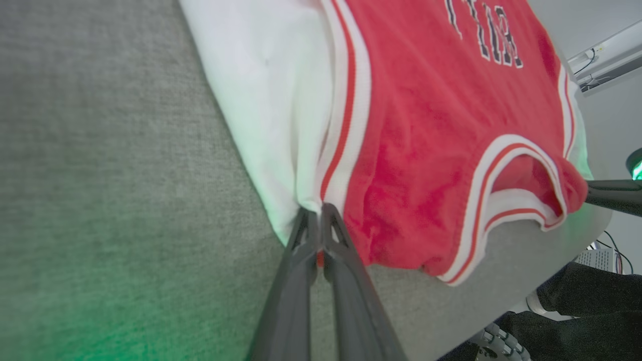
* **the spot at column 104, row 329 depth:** 7 cm.
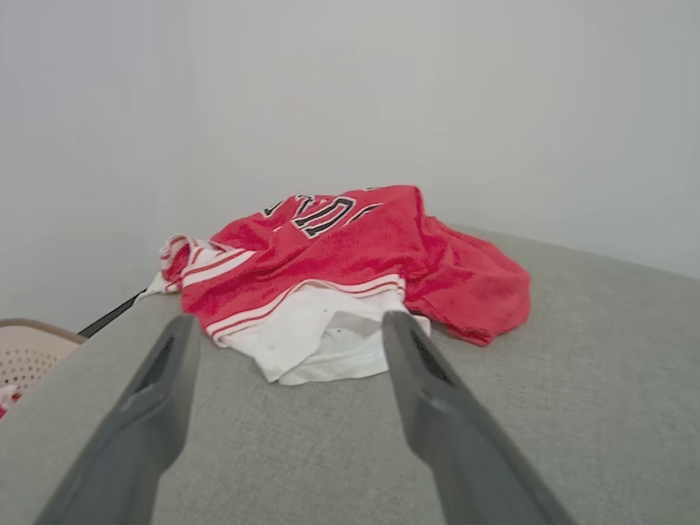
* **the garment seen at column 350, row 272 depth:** 41 cm.
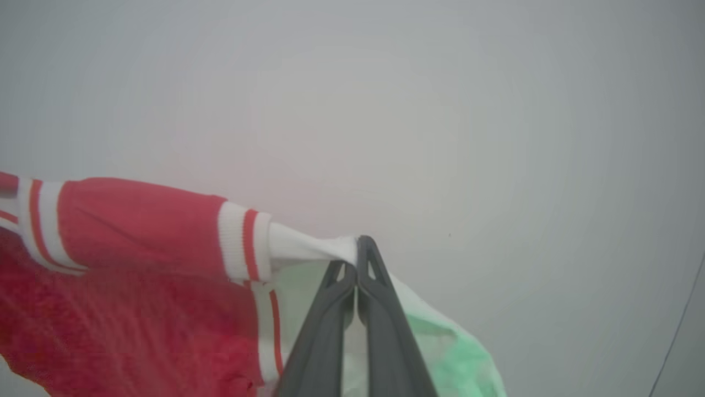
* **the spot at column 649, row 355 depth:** 28 cm.
